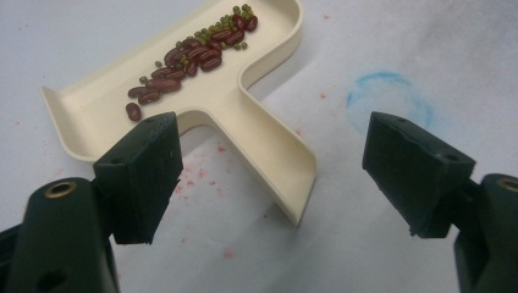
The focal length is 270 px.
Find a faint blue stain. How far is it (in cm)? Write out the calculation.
Pixel: (384, 93)
Opposite edges: (347, 105), (423, 98)
Span in pixels = √((423 − 347)² + (105 − 98)²) = 76 px
Real span ≈ 4.2 cm
Depth = focal length × real span ÷ span in pixels = 270 × 4.2 ÷ 76 = 14.9 cm
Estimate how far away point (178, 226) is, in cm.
13.9
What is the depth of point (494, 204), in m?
0.062
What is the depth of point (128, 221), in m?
0.075
